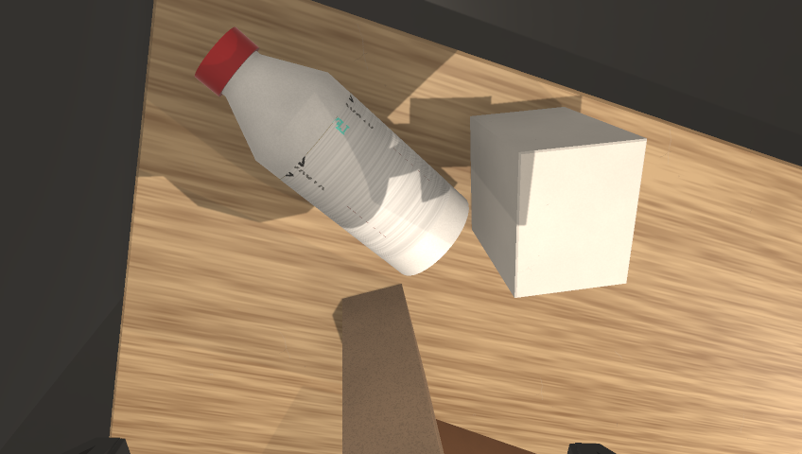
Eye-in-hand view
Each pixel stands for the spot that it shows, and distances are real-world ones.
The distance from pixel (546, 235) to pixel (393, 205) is 0.072 metres.
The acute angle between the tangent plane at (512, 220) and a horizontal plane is 89°.
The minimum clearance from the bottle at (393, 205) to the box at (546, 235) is 0.009 metres.
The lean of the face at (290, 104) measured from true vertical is 56°.
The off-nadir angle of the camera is 25°.
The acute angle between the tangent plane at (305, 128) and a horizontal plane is 12°.
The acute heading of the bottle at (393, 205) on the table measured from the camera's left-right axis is 43°.
